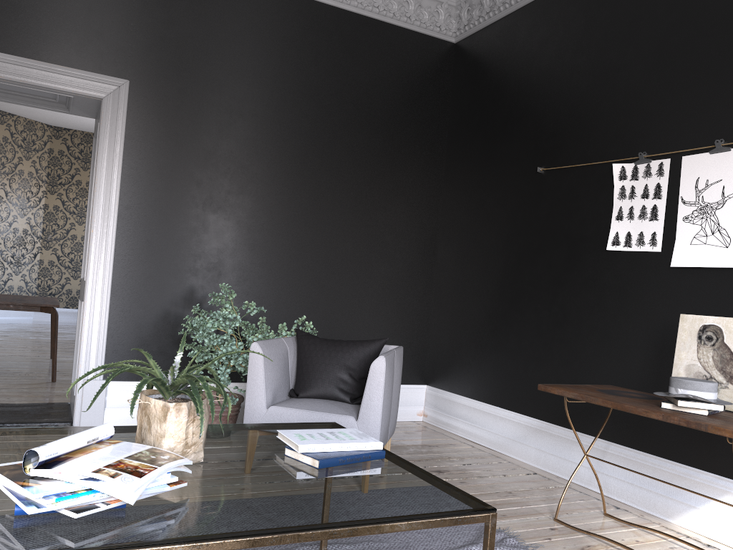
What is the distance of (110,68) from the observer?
15.1ft

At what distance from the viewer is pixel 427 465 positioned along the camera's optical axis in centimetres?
430

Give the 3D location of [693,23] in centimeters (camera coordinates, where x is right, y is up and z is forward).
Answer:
(190, 153, 369)

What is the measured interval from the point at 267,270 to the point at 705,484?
11.1 feet

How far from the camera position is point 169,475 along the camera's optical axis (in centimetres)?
159

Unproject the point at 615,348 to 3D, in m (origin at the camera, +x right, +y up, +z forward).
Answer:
(1.57, -0.38, 4.01)

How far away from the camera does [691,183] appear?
3615 mm

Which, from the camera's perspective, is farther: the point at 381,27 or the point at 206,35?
the point at 381,27

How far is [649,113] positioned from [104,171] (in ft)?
12.2

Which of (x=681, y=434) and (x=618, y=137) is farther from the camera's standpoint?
(x=618, y=137)

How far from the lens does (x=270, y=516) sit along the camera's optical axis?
153 cm

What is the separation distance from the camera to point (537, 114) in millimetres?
4834

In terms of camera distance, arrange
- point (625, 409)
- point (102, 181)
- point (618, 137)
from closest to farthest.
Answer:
point (625, 409), point (618, 137), point (102, 181)

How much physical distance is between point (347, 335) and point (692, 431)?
2.84 meters

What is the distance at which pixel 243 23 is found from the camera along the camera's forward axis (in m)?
5.02

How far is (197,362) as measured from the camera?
4663 millimetres

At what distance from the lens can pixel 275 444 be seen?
7.34 ft

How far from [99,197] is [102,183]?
0.10m

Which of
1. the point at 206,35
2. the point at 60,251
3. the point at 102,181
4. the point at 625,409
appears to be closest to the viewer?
the point at 625,409

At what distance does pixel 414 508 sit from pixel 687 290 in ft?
8.55

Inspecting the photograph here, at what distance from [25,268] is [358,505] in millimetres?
12458

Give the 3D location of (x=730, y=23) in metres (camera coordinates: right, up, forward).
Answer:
(2.00, 1.45, 3.48)

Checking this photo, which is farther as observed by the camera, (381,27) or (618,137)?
(381,27)
